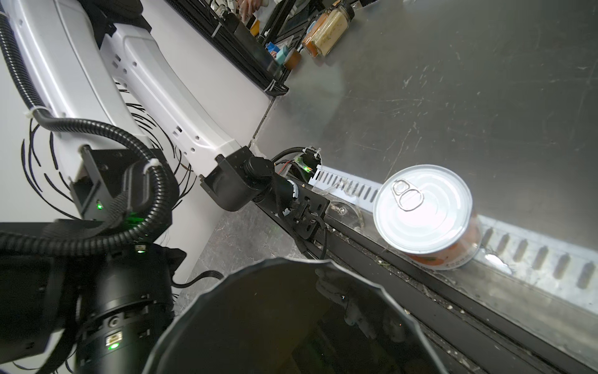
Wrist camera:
Distance, point (x=138, y=216) to point (x=268, y=32) in centimeters?
About 101.7 centimetres

What's the 3D distance point (x=487, y=301) to point (x=294, y=93) in centimeters?
About 54.5 centimetres

I'd like the distance from the camera to point (x=294, y=93). Give it in centimeters.
About 57.3 centimetres

What is the depth separation between point (x=487, y=301) and point (x=499, y=48), the farther of the two in centimeters?
About 7.1 centimetres

What's the distance from my viewpoint to point (x=405, y=222) in centimeters?
About 18.4 centimetres

